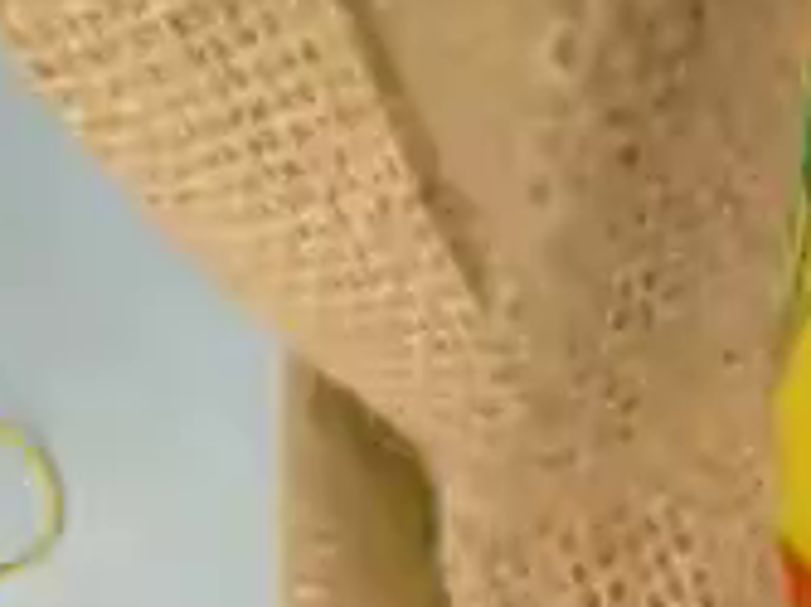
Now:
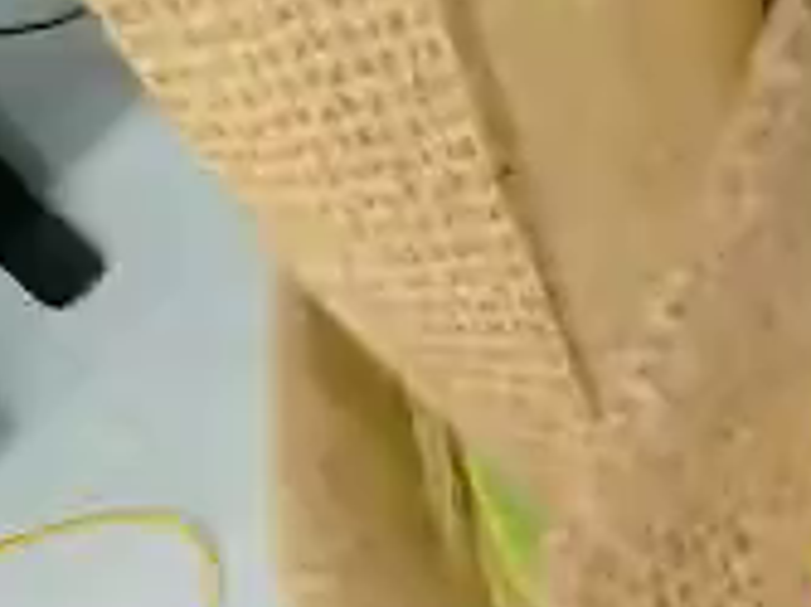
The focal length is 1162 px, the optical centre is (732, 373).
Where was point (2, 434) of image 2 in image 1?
out of view
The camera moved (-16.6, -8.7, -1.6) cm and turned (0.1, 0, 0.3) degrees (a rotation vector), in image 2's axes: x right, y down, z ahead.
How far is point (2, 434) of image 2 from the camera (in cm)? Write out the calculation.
Same point in image 1: out of view, so can't triangulate
Depth ≈ 119.4 cm
